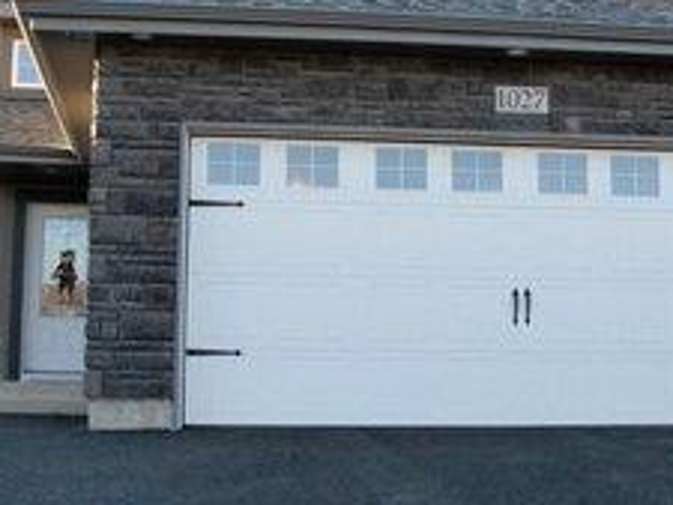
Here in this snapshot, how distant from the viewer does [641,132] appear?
11.2m

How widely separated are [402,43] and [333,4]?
621 millimetres

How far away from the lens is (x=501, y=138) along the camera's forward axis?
36.5 feet

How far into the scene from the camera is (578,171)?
11.3 m

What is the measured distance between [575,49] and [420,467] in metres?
4.12

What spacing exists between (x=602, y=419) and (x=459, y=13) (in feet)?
10.5

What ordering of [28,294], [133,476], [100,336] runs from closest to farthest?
[133,476] < [100,336] < [28,294]

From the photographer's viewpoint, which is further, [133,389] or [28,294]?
[28,294]

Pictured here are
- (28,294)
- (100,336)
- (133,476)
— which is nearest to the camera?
(133,476)

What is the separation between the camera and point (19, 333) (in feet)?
53.7

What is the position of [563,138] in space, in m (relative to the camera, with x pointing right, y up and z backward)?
(1.72, 0.86, -11.17)

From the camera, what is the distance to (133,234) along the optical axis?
34.9ft

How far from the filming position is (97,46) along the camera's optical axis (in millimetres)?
11007

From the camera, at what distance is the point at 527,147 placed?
11.2 metres

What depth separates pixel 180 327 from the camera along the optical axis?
419 inches

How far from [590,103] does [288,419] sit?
130 inches

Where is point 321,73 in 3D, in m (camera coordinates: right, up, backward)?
(-0.11, 1.33, -11.01)

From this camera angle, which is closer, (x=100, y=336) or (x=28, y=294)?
(x=100, y=336)

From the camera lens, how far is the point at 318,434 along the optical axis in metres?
10.2

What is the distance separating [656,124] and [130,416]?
451 cm

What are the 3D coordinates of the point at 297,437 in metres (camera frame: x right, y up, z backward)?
(-0.25, -1.23, -9.94)

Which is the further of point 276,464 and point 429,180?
point 429,180

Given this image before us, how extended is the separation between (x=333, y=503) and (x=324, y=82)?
15.1ft
